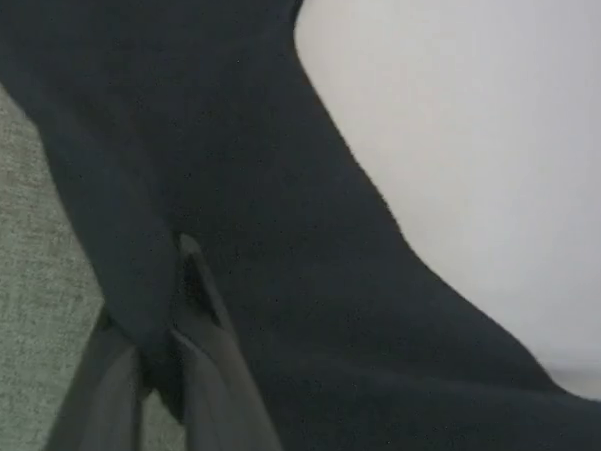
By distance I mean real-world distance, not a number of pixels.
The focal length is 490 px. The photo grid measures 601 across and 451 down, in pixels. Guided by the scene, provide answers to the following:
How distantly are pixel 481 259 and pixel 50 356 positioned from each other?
123mm

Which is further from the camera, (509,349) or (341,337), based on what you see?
(509,349)

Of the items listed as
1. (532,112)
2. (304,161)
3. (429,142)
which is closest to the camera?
(304,161)

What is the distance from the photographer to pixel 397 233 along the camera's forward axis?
14.5cm

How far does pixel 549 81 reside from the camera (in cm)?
18.2

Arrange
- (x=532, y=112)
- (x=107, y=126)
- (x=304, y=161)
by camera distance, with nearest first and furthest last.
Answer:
(x=107, y=126) → (x=304, y=161) → (x=532, y=112)

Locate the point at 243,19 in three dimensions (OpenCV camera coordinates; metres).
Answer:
(-0.015, -0.056, 0.130)

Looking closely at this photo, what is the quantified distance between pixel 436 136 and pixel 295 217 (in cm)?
5.4

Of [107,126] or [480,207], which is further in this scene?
[480,207]

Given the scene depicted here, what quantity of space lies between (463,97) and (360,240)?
0.197 feet

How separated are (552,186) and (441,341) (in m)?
0.067

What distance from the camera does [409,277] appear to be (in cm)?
14.6

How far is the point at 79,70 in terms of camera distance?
0.109 meters

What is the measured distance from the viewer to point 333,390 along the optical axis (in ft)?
0.452

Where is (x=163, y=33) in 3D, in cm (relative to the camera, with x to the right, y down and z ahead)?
(-3.5, -5.0, 12.0)

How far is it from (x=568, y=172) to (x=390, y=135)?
2.75 inches

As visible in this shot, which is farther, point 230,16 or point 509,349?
point 509,349

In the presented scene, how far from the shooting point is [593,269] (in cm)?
18.4

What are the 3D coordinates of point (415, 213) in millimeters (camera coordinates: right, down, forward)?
(31, -4, 151)

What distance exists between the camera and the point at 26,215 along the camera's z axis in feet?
0.339

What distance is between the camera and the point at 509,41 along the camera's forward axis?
17.5 centimetres

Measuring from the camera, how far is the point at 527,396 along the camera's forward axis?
6.39 inches

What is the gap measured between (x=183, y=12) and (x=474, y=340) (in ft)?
0.397
